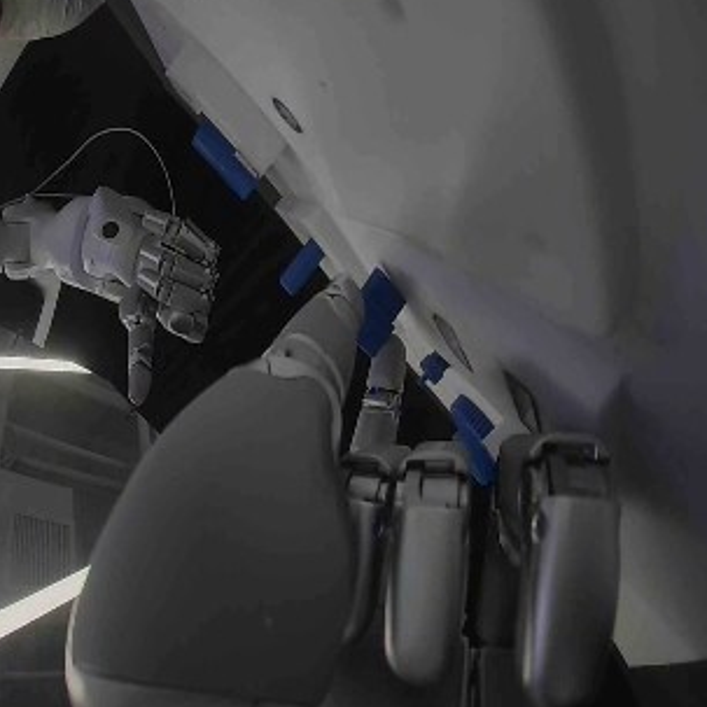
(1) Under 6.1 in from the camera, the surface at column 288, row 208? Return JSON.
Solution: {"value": false}
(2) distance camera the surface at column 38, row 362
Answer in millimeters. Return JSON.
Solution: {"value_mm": 1317}
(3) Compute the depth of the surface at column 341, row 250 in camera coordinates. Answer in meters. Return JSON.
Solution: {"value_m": 0.212}
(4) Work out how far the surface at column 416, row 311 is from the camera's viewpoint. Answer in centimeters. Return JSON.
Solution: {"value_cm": 13.3}
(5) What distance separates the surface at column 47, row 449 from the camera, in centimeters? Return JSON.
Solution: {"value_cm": 160.0}
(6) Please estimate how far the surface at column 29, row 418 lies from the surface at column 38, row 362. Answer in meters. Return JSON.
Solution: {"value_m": 0.616}
